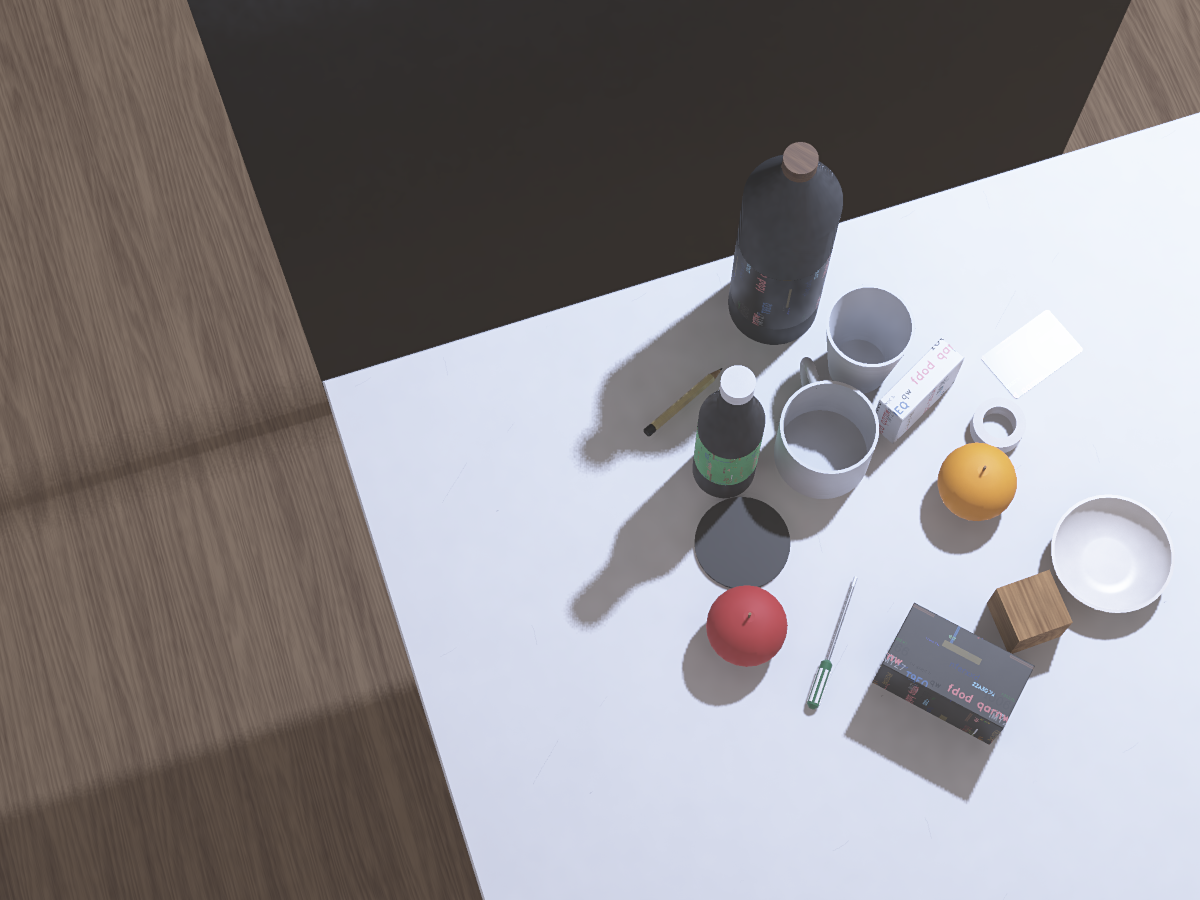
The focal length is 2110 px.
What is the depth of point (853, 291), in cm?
196.6
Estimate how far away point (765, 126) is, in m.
2.444
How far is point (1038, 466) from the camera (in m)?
2.015
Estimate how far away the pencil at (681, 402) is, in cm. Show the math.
Real size ≈ 10.0 cm
Endpoints: (645, 433), (722, 368)
Size in the image = √((722 − 645)² + (433 − 368)²) = 101 px
Distance = focal length × real size / size in the image = 2110 × 10.0 / 101 = 208.9 cm
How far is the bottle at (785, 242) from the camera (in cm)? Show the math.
Real size ≈ 8.5 cm
Endpoints: (737, 233), (831, 252)
Size in the image = √((831 − 737)² + (252 − 233)²) = 96 px
Distance = focal length × real size / size in the image = 2110 × 8.5 / 96 = 186.8 cm
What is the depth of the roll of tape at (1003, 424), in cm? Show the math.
Real size ≈ 5.0 cm
Endpoints: (974, 414), (1024, 432)
Size in the image = √((1024 − 974)² + (432 − 414)²) = 53 px
Distance = focal length × real size / size in the image = 2110 × 5.0 / 53 = 199.1 cm
